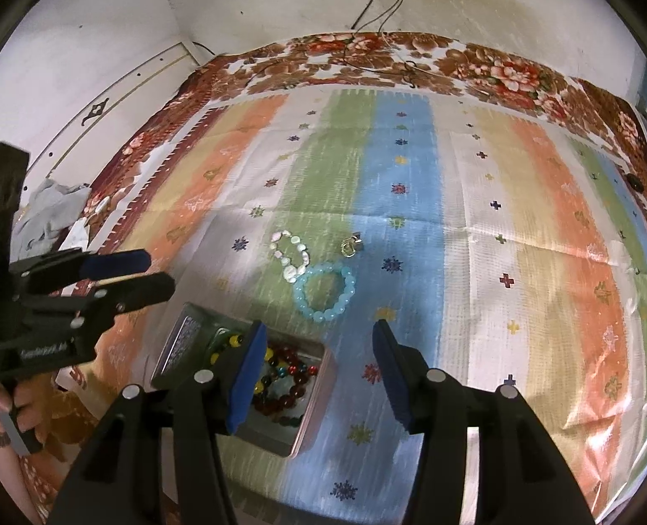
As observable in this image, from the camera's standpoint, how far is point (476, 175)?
12.70 inches

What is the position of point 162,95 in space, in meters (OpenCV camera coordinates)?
(-0.668, -0.699, 0.746)

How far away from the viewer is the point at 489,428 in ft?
0.18

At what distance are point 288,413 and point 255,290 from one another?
14.1 cm

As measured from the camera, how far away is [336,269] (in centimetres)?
28.2

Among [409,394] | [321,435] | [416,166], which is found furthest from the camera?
[416,166]

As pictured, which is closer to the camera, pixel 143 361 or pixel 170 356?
pixel 170 356

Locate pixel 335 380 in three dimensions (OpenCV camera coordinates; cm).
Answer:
(1.1, 10.8, 22.0)

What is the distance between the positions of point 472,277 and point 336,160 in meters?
0.26

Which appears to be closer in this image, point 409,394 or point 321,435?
point 409,394

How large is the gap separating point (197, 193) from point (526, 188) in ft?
1.79

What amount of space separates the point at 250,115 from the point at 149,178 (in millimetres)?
283

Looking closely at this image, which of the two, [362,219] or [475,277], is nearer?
[475,277]

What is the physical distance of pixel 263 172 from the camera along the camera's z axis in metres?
0.39

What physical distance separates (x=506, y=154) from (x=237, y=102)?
2.200 feet

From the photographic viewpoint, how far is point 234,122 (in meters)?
0.52

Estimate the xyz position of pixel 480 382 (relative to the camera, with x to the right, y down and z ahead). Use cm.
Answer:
(14.8, 11.2, 18.9)

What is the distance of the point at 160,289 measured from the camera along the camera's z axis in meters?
0.12

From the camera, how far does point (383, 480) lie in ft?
0.51

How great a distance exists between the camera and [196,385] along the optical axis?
2.74 inches

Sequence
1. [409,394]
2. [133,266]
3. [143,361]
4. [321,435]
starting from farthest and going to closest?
[143,361] > [321,435] > [133,266] > [409,394]

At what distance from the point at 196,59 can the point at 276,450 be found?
1415mm

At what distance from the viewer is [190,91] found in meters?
0.75
